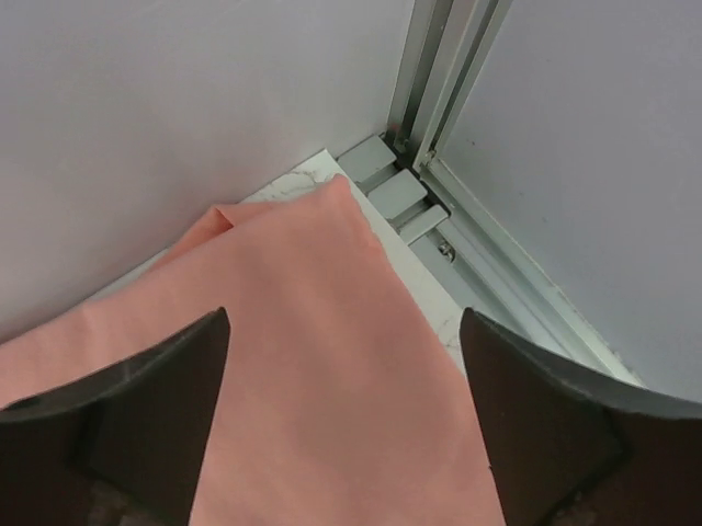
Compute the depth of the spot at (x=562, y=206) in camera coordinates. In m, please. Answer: It's roughly 0.212 m from the lens.
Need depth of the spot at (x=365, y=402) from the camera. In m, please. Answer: The depth is 0.200 m.
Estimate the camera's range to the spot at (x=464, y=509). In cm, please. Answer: That's 18.9 cm.
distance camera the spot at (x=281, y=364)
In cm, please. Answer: Maybe 20.4 cm.
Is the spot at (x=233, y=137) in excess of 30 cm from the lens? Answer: nope
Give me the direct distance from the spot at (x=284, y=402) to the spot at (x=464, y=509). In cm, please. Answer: It comes to 9.3 cm.
